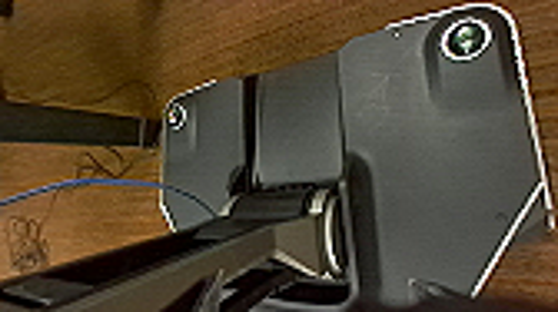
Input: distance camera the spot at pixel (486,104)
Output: 0.374 m
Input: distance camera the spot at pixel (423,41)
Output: 0.415 m
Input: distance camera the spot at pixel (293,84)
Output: 0.570 m
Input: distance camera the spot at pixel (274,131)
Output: 0.570 m
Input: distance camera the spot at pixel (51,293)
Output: 0.171 m
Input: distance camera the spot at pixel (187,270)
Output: 0.214 m
